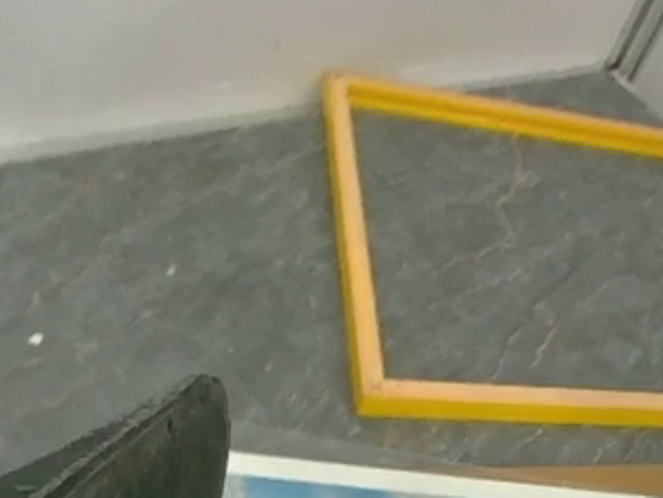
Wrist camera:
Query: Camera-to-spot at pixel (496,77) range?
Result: ~0.94 metres
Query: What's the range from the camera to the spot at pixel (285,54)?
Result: ~0.80 metres
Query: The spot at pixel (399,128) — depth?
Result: ~0.84 metres
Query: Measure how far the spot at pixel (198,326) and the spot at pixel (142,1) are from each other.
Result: ~0.23 metres
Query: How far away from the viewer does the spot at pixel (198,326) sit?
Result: ~0.65 metres
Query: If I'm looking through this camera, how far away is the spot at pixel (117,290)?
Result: ~0.65 metres
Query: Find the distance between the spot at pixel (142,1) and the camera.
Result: ~0.71 metres
